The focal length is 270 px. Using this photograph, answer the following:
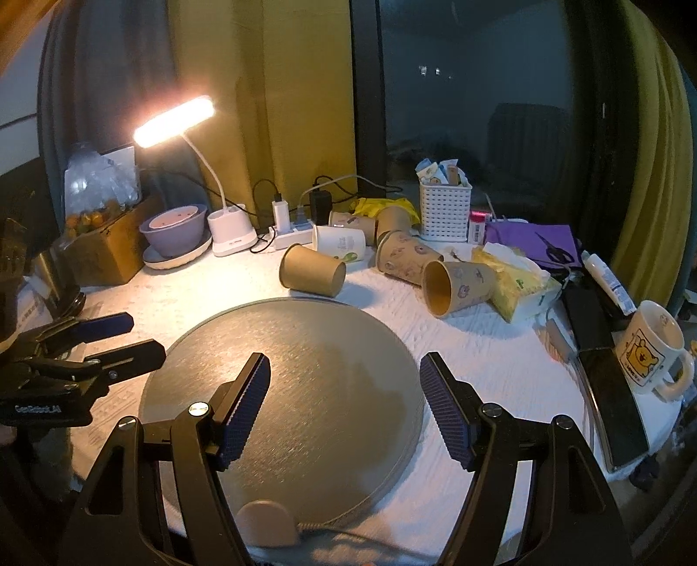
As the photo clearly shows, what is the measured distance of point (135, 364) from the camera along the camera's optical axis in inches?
4.43

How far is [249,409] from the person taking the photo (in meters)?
0.088

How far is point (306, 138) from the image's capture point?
0.488m

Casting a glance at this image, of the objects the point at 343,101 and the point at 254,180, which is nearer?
the point at 343,101

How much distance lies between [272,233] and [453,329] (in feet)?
1.337

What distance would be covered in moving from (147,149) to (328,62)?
1.609 ft

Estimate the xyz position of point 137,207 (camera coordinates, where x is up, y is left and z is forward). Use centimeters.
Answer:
(18.0, 48.3, 46.9)

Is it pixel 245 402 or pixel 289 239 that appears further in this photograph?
pixel 289 239

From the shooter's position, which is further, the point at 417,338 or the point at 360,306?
the point at 360,306

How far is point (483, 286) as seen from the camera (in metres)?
0.313

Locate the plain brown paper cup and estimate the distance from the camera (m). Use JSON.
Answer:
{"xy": [312, 271], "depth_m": 0.368}

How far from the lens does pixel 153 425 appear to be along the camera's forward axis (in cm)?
6.4

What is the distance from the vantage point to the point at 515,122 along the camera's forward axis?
56.2 cm

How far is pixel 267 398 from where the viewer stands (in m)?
0.247

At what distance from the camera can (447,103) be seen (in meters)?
0.523

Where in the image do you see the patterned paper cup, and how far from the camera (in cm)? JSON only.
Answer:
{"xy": [458, 288], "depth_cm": 29.7}

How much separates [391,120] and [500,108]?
1.145 feet

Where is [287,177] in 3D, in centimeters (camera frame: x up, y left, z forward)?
(23.2, 12.4, 53.8)

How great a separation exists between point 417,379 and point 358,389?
61 millimetres

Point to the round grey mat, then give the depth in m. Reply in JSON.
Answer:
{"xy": [284, 391], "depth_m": 0.254}
